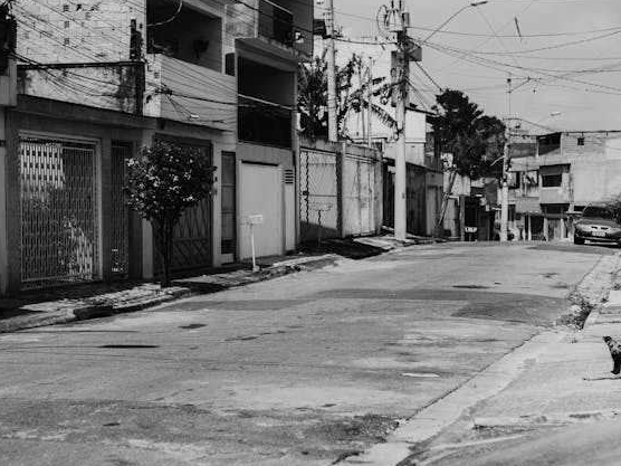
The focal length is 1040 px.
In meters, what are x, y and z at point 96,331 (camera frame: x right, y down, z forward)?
(-3.31, 1.52, 16.23)

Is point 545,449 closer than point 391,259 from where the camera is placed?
Yes

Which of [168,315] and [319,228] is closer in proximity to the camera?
[168,315]

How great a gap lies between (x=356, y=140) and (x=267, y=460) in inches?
2163

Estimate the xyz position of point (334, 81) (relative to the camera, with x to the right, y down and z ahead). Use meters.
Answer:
(0.95, -5.97, 40.87)

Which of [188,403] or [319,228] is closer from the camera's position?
[188,403]

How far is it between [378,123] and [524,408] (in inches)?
2245

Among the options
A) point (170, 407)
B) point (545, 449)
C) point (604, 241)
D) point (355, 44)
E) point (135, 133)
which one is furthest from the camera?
point (355, 44)

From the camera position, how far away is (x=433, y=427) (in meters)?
8.68

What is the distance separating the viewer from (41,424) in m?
8.46

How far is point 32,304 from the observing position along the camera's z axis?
1914 centimetres

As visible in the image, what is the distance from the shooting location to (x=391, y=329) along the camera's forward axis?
15246 mm

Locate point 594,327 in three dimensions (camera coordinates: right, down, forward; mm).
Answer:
(4271, 1427, 15471)

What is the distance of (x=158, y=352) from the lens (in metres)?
13.0

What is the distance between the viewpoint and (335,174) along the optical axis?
4160cm

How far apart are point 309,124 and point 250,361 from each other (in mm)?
40880

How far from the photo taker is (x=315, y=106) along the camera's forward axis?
53.8 m

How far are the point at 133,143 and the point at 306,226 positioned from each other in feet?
48.9

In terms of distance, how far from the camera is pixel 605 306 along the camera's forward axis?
18.6 meters

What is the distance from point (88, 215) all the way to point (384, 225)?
1092 inches

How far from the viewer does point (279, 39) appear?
3601 centimetres

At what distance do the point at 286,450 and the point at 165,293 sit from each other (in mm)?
14786

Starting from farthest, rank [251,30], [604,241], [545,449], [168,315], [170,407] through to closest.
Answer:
[604,241]
[251,30]
[168,315]
[170,407]
[545,449]
